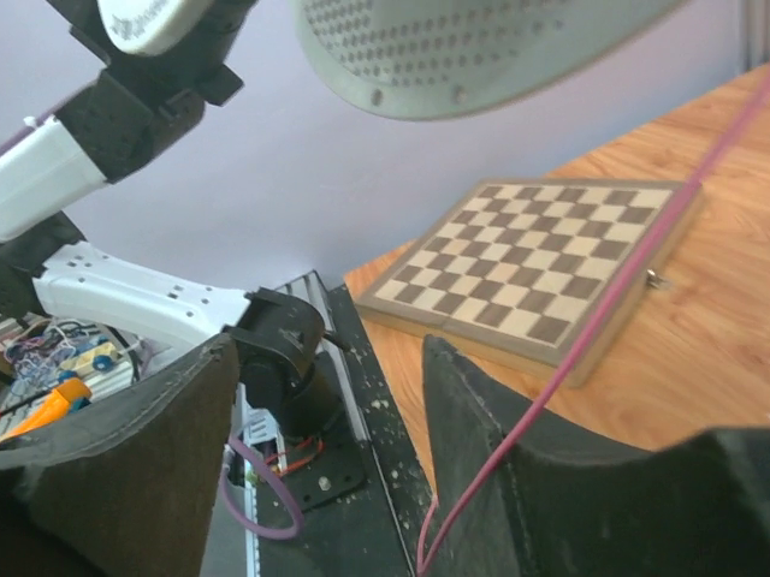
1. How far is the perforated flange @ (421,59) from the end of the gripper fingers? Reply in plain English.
Distance from the fingertips to the perforated flange @ (421,59): 80 mm.
